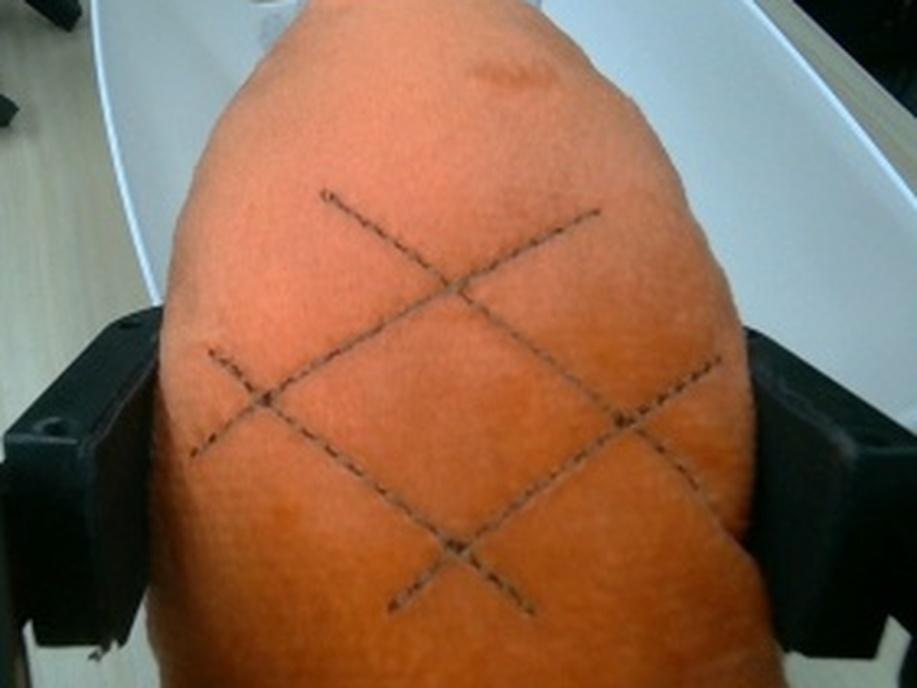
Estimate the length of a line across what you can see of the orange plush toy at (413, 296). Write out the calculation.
Real size ≈ 6.0 cm
Endpoints: (168, 296), (729, 296)
Size in the image = 729 − 168 = 561 px
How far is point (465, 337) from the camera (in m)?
0.07
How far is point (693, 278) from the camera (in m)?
0.07
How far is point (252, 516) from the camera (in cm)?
6.6
